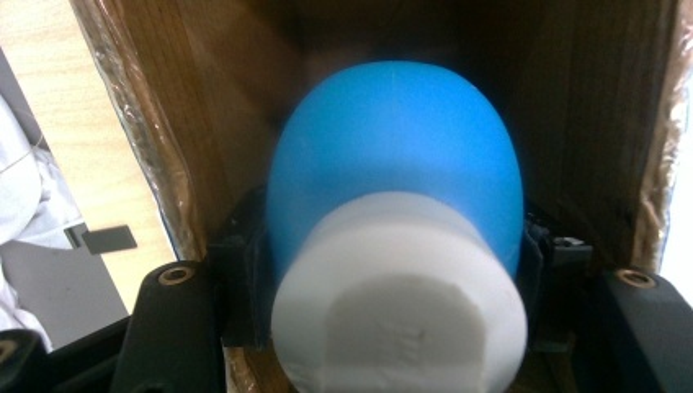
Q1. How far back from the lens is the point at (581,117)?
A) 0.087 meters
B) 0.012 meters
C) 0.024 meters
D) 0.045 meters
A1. A

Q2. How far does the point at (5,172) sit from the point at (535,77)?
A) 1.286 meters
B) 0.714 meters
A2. A

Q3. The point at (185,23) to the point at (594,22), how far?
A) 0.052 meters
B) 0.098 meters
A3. B

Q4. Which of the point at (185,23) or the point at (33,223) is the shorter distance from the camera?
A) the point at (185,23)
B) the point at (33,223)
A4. A

